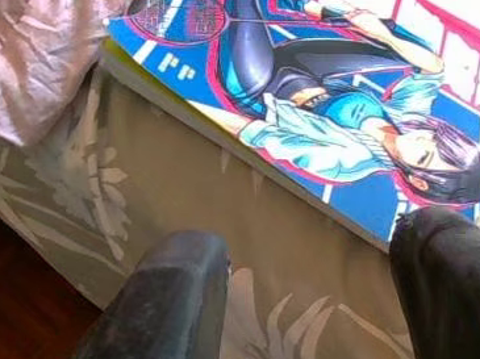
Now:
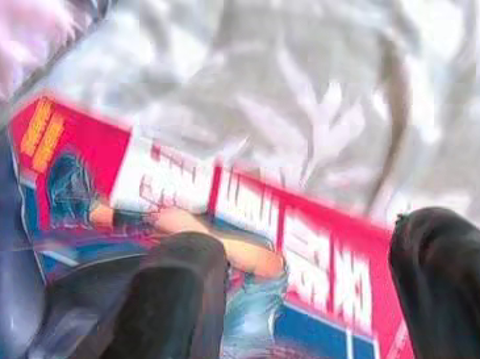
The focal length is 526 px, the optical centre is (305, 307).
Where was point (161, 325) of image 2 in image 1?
on the gripper
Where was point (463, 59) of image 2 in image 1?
out of view
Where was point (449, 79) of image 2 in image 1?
out of view
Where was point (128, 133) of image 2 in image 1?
out of view
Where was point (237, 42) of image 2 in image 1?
out of view
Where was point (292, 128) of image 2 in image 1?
out of view
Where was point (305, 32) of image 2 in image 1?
out of view
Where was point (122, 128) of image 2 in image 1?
out of view
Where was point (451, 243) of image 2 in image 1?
on the gripper
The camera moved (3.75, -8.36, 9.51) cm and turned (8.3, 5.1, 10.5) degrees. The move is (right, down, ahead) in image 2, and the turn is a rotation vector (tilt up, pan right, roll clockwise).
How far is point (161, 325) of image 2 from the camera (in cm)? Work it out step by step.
Same point in image 1: it moves with the camera, so can't triangulate
Depth by eye ≈ 6.5 cm
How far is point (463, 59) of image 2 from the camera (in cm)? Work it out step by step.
Same point in image 1: out of view, so can't triangulate
Depth by eye ≈ 31.4 cm
